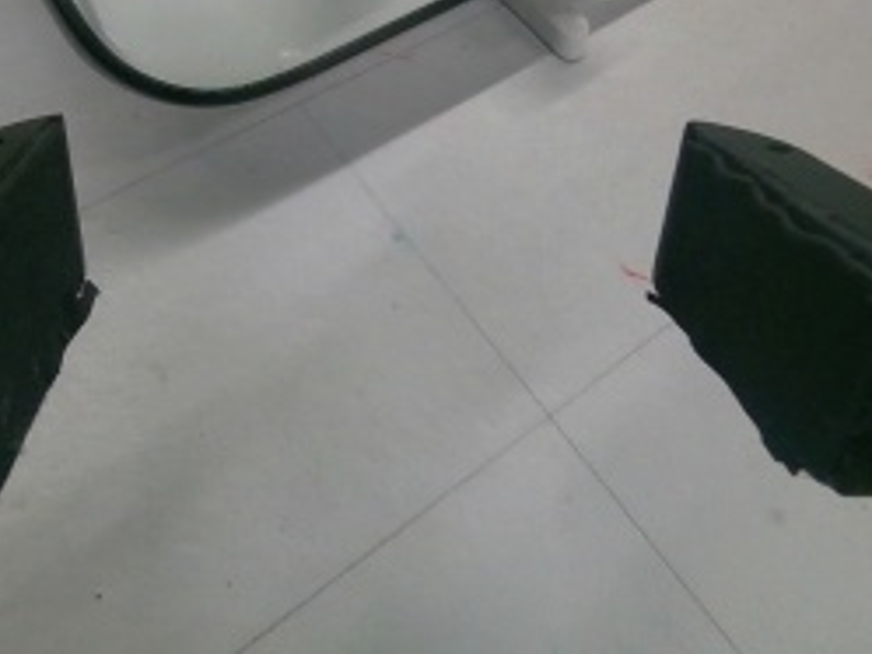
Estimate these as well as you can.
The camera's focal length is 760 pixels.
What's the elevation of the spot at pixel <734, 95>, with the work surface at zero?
approximately 0.0 centimetres
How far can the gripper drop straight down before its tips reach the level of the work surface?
approximately 5.7 centimetres
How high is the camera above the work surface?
approximately 14.8 centimetres
